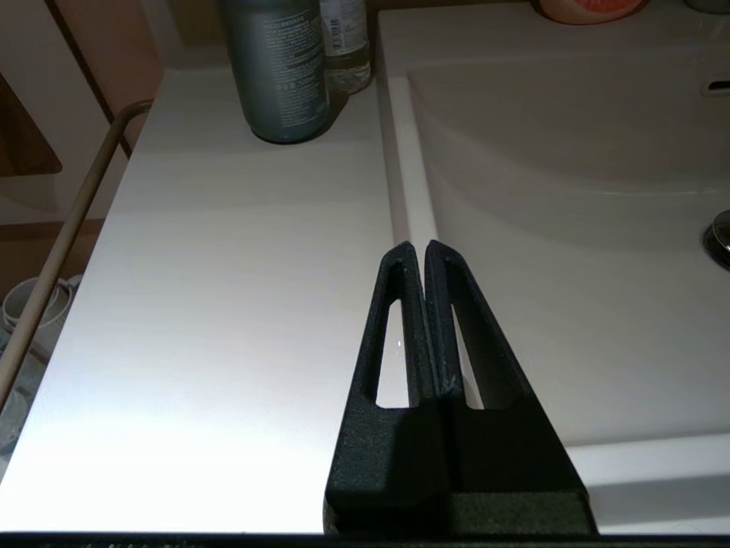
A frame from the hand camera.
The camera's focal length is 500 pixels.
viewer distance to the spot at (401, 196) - 12.4 inches
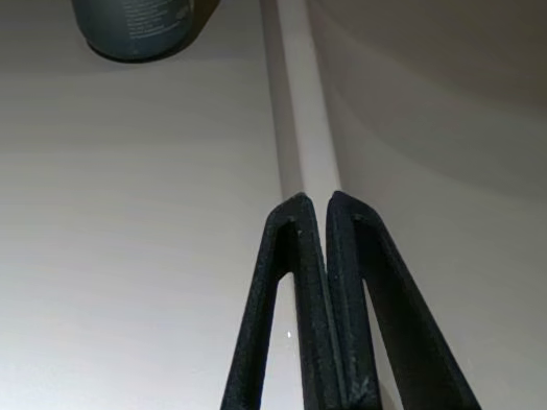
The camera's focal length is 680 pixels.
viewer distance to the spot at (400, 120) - 17.4 inches
